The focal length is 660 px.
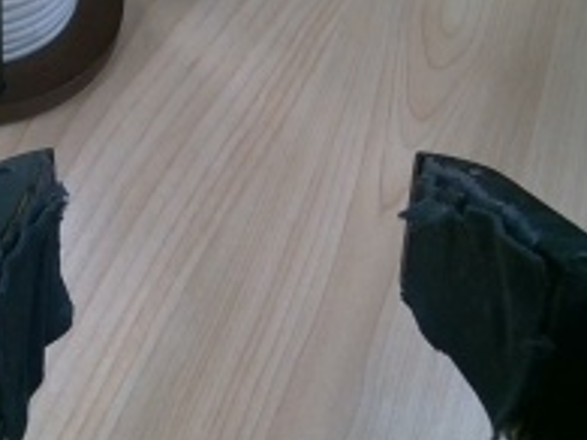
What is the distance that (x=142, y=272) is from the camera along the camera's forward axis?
0.659 feet

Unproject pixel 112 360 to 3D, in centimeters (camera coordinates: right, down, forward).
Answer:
(-5.3, 4.1, 18.6)

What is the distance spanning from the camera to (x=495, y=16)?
1.020ft

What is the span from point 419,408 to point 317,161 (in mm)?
89

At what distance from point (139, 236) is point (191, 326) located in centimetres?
3.3

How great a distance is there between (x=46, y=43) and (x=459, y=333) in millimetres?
169

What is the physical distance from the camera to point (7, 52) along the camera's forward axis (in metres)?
0.196

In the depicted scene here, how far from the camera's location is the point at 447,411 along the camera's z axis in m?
0.219

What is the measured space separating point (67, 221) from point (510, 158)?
174mm

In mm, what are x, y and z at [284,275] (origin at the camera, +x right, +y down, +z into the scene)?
(-4, 18, 218)

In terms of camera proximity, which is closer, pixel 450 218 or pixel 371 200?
pixel 450 218

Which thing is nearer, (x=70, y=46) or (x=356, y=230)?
(x=70, y=46)

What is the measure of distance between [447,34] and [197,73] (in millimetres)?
117

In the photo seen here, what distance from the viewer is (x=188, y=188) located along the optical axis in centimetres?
21.9

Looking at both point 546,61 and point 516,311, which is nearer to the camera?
point 516,311

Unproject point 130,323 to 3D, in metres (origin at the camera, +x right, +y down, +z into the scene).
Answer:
(-0.049, 0.031, 0.193)

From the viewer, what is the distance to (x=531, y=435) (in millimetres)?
86

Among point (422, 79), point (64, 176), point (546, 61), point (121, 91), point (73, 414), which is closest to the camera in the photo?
point (73, 414)

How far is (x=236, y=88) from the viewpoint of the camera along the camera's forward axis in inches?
9.61

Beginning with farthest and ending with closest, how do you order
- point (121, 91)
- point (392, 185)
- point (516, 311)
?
point (392, 185), point (121, 91), point (516, 311)

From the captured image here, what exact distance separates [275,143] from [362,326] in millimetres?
71

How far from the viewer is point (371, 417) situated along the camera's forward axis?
0.683ft

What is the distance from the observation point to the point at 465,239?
0.097 metres
